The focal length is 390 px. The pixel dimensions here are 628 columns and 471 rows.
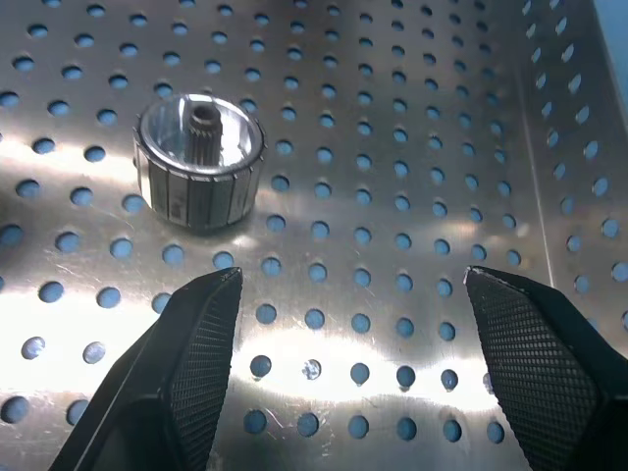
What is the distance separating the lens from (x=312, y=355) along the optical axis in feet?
0.444

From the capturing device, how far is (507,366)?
0.268 feet

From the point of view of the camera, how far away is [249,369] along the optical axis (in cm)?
12.9

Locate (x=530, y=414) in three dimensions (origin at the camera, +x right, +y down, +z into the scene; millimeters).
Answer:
(42, 34, 73)

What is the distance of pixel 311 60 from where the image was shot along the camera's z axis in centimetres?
18.8

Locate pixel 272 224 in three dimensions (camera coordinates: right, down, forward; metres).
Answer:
(-0.014, -0.004, 0.151)

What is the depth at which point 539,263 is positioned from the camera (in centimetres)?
17.2

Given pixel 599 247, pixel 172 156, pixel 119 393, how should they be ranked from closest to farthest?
pixel 119 393 → pixel 172 156 → pixel 599 247

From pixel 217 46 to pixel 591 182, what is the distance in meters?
0.184

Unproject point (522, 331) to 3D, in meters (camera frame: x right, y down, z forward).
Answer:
(0.043, 0.019, 0.077)

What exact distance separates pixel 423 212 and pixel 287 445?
10.7 cm

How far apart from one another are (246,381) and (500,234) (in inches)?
4.97

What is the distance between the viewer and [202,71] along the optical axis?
0.566 ft

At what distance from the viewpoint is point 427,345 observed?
14.6 cm

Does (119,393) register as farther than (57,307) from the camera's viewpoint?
No

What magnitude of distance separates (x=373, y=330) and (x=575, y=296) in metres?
0.095

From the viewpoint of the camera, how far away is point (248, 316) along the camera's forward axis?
13.6 cm

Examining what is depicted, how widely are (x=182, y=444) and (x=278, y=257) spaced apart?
8.8 centimetres

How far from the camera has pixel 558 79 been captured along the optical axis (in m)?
0.201

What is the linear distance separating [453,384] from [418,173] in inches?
3.56

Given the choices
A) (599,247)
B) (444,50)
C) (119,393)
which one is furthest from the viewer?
(444,50)

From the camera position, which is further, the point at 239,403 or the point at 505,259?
the point at 505,259

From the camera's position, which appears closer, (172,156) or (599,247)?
(172,156)
